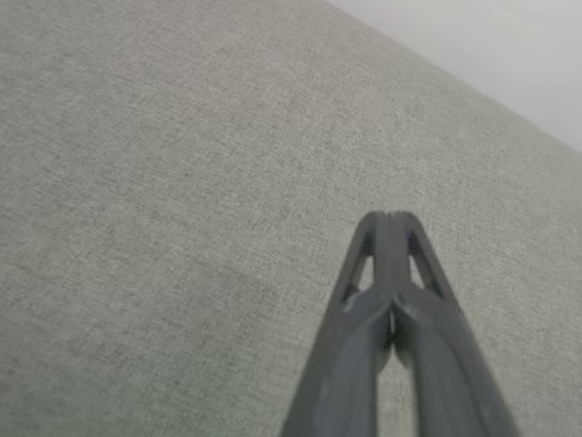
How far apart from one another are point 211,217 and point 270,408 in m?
0.08

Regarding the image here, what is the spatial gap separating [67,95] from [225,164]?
7.5 cm

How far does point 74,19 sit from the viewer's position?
27.0cm

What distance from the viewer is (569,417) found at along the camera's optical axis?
0.21 m

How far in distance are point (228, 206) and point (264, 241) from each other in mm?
22

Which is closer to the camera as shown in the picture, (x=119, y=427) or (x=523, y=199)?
(x=119, y=427)

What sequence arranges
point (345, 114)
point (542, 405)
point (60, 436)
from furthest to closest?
point (345, 114), point (542, 405), point (60, 436)

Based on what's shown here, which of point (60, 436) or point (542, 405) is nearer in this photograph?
point (60, 436)

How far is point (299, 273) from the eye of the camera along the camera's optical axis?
0.21m

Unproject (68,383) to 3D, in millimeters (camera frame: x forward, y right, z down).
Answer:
(167, -65, 48)

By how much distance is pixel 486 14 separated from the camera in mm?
518

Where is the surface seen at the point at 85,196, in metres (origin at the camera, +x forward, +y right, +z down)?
(0.202, -0.077, -0.009)

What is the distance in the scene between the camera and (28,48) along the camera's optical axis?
0.804ft

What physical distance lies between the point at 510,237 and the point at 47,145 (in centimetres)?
23.4

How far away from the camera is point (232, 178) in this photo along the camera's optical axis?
22.9cm

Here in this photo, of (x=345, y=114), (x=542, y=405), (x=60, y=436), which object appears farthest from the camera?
(x=345, y=114)

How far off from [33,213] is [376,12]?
47.5cm

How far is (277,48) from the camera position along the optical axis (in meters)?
0.32

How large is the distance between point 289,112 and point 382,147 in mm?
58

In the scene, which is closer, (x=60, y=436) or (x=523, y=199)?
(x=60, y=436)

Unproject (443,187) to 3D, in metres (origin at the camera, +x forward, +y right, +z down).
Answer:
(0.277, 0.089, -0.018)

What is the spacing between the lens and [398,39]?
569mm

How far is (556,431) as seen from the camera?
204 mm
